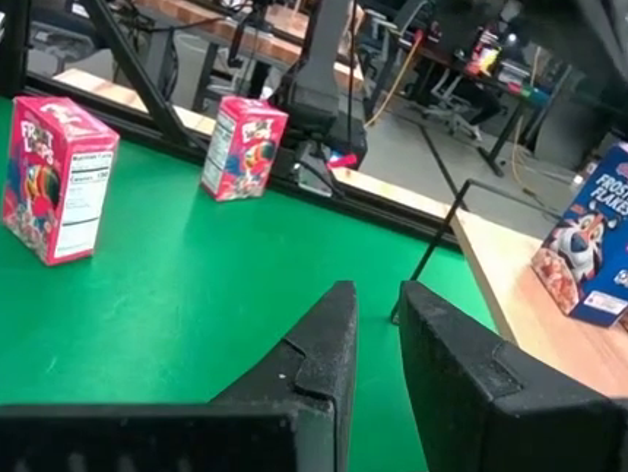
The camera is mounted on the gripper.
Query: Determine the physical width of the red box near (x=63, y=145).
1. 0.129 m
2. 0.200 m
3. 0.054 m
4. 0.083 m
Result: 4
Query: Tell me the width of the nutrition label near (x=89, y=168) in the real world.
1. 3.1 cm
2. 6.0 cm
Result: 1
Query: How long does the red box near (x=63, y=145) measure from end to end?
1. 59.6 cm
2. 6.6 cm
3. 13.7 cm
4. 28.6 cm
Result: 3
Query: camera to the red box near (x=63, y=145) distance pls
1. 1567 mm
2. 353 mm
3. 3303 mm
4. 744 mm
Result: 2
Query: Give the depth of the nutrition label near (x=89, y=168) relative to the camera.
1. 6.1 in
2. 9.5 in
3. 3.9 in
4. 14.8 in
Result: 4
